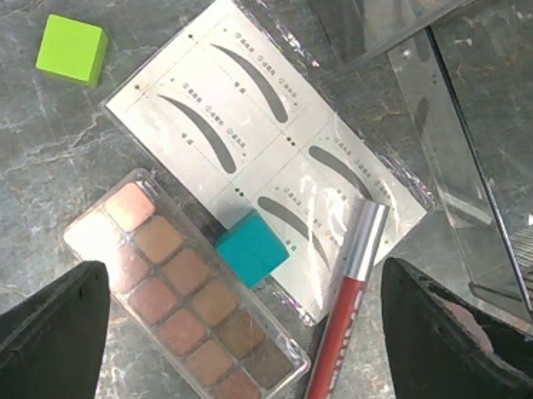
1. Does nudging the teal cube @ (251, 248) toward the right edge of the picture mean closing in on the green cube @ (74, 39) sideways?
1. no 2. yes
1.
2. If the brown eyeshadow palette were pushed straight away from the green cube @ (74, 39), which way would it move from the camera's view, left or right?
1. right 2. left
1.
